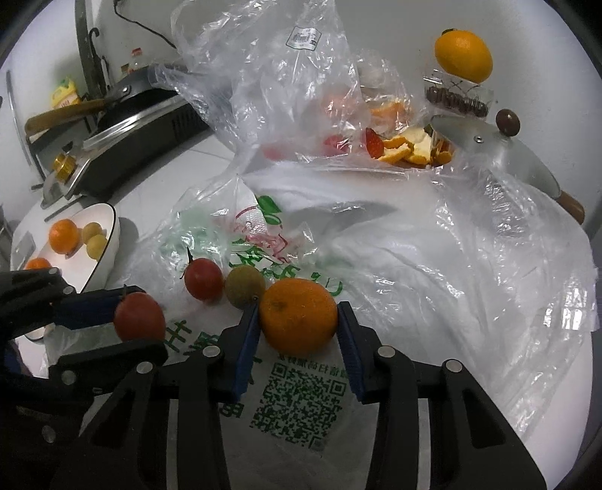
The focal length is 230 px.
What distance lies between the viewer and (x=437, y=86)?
0.25 metres

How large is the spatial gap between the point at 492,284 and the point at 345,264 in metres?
0.08

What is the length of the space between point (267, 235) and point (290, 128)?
0.394ft

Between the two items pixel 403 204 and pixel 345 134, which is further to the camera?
pixel 345 134

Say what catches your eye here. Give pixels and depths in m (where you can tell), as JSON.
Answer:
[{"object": "lidded pot", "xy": [500, 147]}, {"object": "greenish-yellow fruit", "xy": [245, 287], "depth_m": 0.130}, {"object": "box", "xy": [458, 99], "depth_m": 0.241}, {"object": "stove", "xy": [128, 128], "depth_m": 0.235}]

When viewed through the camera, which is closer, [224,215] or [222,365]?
[222,365]

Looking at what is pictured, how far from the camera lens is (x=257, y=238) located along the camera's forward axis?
0.16 metres

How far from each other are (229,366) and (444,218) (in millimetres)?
100

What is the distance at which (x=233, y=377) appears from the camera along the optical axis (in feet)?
0.23

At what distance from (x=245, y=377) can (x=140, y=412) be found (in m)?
0.04

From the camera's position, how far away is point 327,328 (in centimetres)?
10.1

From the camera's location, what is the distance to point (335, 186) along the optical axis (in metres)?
0.13

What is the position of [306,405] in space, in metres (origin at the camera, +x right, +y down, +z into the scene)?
(0.005, 0.083, 0.101)

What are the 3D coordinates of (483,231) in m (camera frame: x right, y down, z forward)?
(0.079, -0.006, 0.075)

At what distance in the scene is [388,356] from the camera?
73 mm

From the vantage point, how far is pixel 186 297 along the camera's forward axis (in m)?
0.15

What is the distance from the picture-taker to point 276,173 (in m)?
0.14

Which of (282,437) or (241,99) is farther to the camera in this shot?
(241,99)
